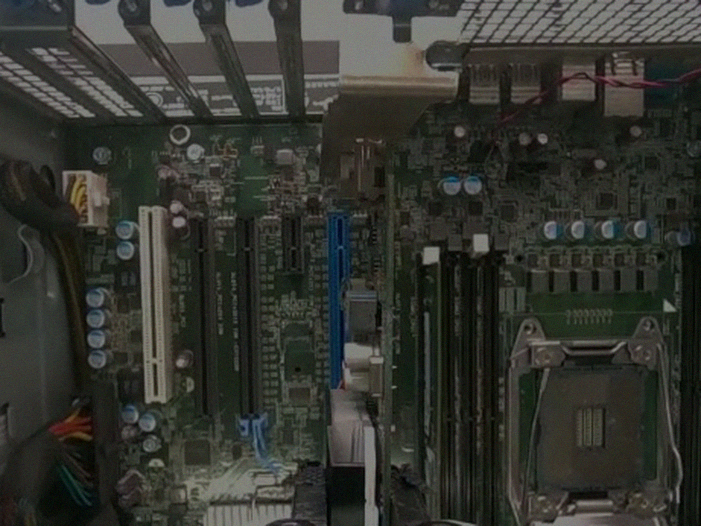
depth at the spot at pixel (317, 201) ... 270 millimeters.
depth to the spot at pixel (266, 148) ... 271 millimeters.
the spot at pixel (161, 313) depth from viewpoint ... 257 millimeters.
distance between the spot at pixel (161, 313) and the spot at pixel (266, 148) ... 87 millimeters.
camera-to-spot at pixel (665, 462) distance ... 280 millimeters.
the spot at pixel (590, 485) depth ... 277 millimeters.
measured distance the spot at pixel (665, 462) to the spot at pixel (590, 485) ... 37 millimeters.
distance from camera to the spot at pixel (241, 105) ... 246 millimeters.
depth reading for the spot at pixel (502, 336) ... 277 millimeters.
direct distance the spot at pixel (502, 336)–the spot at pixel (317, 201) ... 105 millimeters.
